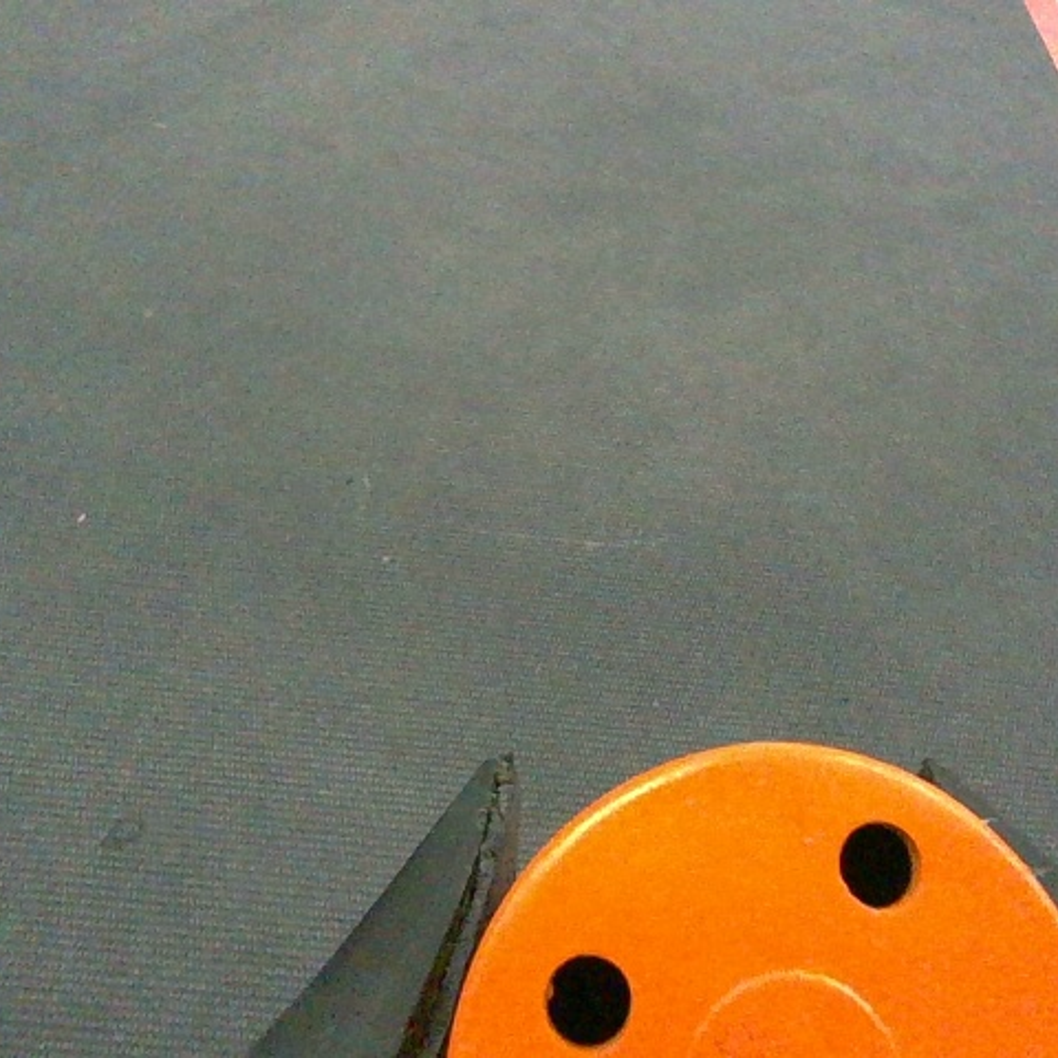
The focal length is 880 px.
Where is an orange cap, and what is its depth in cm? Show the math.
Position in the image: (779, 915)
Edges: (505, 900), (1050, 900)
Size in the image = 1050 - 505 = 545 px
Actual size: about 4.1 cm
Depth = focal length * actual size / size in the image = 880 * 4.1 / 545 = 6.6 cm
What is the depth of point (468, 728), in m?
0.263
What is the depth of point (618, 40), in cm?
55.9
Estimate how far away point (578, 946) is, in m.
0.064
